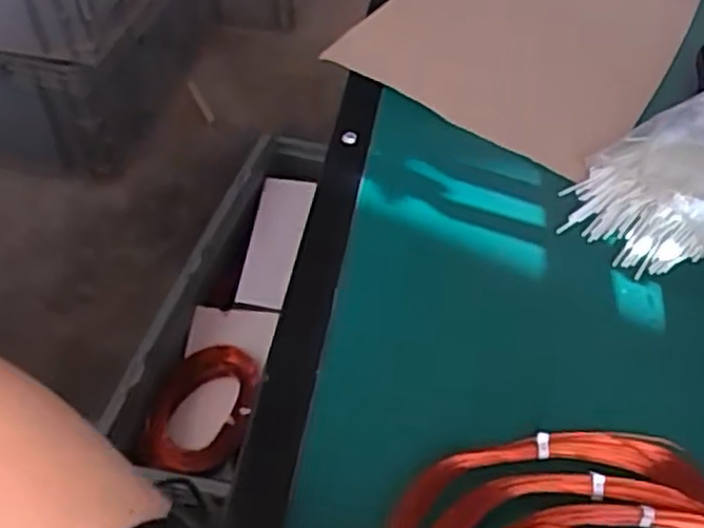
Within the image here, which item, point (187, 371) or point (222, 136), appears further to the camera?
point (222, 136)

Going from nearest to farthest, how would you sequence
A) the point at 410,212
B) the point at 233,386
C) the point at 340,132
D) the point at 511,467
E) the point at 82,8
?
1. the point at 511,467
2. the point at 410,212
3. the point at 340,132
4. the point at 233,386
5. the point at 82,8

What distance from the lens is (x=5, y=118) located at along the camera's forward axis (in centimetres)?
160.7

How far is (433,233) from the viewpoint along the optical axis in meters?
0.509

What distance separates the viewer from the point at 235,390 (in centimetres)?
108.9

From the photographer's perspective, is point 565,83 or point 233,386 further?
point 233,386

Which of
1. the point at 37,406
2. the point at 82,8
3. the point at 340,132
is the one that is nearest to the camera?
the point at 37,406

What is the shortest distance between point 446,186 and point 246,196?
2.396 feet

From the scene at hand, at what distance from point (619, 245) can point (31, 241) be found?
4.756ft

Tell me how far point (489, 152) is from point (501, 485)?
267mm

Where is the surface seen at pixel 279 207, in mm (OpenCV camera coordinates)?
(-113, -95, 1278)

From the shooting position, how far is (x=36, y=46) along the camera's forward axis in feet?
4.729

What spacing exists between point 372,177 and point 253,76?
4.990 feet

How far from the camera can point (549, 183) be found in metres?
0.542

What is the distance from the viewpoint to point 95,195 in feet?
5.479

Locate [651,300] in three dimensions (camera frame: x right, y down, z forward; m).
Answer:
(0.192, 0.024, 0.470)

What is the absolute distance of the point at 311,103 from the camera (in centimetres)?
195.7

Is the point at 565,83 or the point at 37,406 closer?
the point at 37,406

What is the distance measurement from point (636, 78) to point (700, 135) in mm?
360

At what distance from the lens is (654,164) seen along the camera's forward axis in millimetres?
531

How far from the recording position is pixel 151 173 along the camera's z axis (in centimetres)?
168.2

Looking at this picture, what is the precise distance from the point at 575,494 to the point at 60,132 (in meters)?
1.435

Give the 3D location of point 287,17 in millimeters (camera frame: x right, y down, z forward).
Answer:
(-167, -655, 2042)
